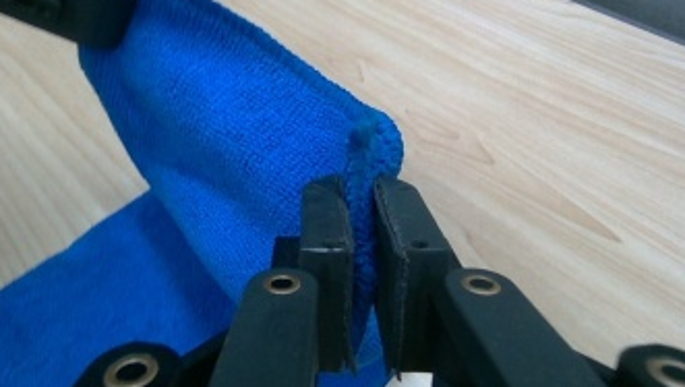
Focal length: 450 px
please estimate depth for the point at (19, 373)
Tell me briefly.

17.7 cm or so.

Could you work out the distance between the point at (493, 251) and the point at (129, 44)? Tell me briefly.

About 18.2 cm.

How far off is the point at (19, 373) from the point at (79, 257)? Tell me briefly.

roughly 5.4 cm

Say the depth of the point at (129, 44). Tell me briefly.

It's roughly 14.3 cm from the lens.

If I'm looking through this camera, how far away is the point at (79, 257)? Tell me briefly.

Around 20.9 cm.

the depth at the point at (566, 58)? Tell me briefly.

It's 31.5 cm away.

